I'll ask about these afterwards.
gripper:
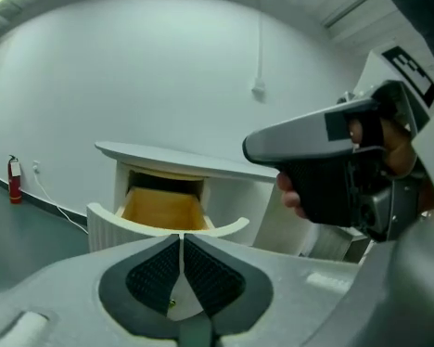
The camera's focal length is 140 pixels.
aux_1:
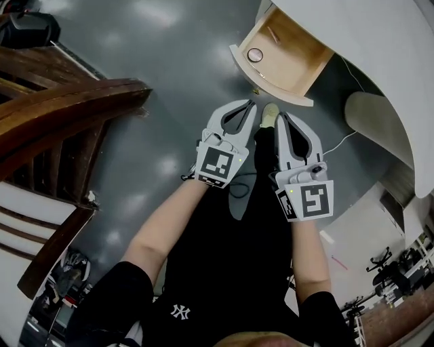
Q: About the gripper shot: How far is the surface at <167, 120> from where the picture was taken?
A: 847 mm.
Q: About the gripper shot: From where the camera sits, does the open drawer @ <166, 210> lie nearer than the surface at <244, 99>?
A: Yep.
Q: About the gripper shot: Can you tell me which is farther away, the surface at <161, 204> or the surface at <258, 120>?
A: The surface at <258, 120>.
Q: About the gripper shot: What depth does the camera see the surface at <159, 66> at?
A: 762 mm.
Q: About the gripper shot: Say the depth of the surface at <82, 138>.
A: 709 mm.
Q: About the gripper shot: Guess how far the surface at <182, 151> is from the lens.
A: 906 mm.
